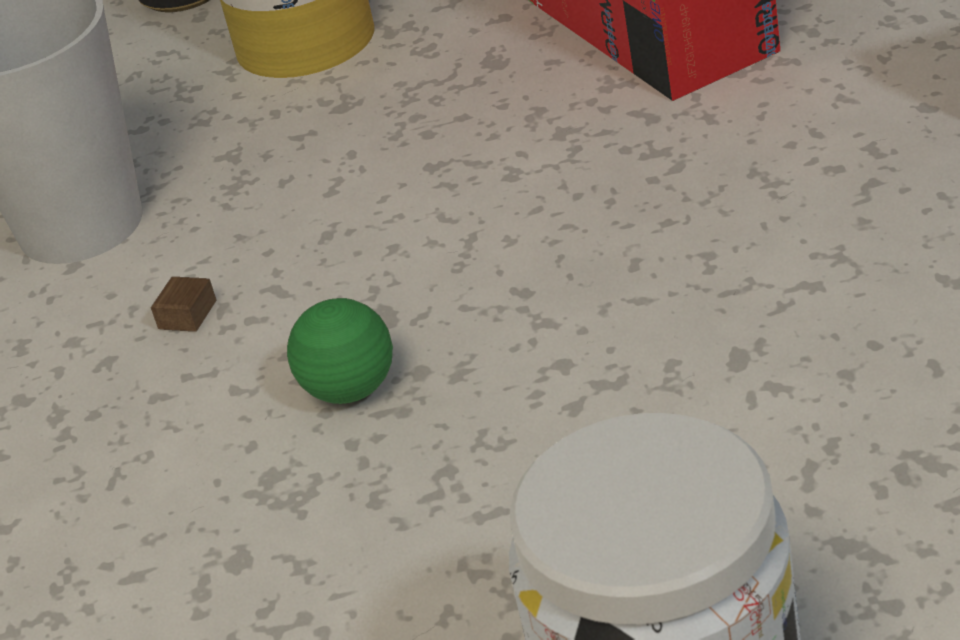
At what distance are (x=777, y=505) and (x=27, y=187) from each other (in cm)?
43.9

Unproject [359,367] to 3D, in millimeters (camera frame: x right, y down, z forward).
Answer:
(-48, 19, 777)

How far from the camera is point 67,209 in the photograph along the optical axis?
900 millimetres

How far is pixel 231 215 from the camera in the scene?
929mm

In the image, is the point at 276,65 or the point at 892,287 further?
the point at 276,65

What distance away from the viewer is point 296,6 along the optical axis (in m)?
0.999

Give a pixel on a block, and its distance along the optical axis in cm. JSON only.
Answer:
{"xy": [183, 304], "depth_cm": 85.2}

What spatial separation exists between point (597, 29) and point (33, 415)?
34.3cm

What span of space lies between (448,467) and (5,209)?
0.277m

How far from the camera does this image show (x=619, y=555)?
0.552 m

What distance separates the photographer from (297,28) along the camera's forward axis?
3.301 ft

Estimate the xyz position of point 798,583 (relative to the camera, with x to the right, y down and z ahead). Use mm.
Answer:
(110, 91, 681)

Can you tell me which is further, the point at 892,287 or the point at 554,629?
the point at 892,287

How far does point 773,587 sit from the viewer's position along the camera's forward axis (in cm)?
56.0

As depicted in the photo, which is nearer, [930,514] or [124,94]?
[930,514]

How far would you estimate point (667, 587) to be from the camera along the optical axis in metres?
0.540

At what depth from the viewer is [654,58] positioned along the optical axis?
937 millimetres

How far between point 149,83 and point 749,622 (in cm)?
59.0
